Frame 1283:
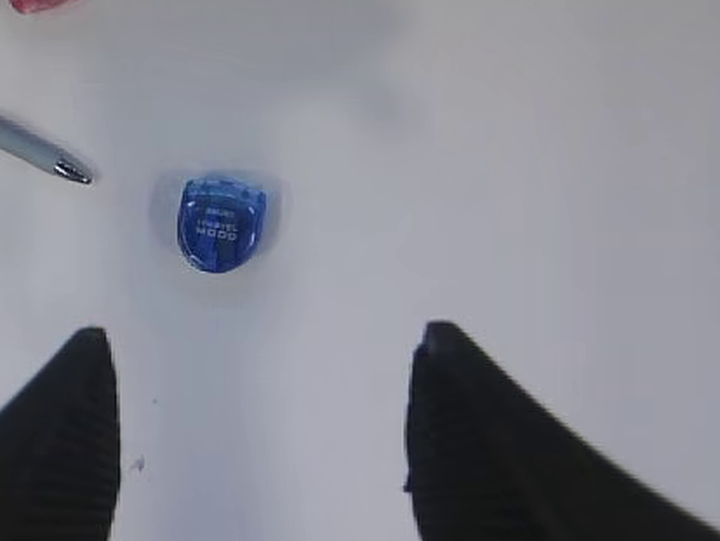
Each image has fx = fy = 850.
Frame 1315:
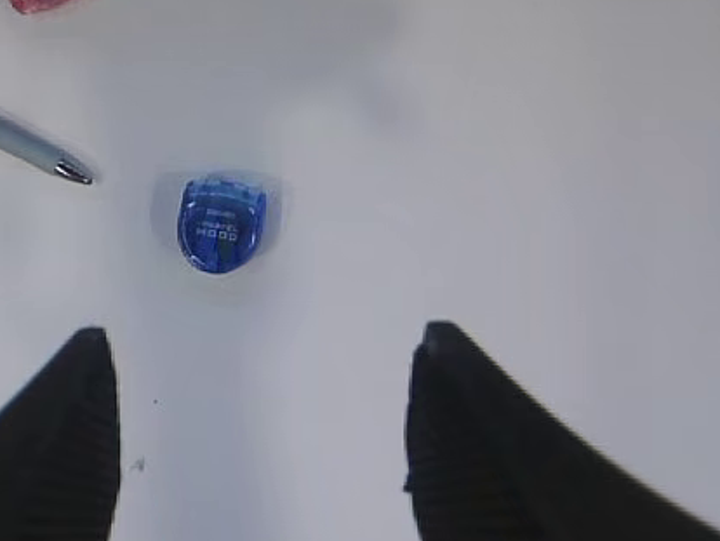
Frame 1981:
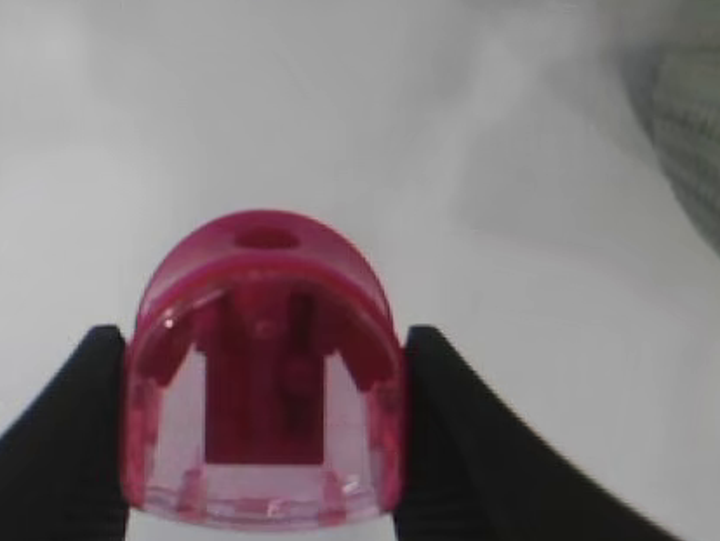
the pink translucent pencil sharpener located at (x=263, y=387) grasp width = 1.3 inches
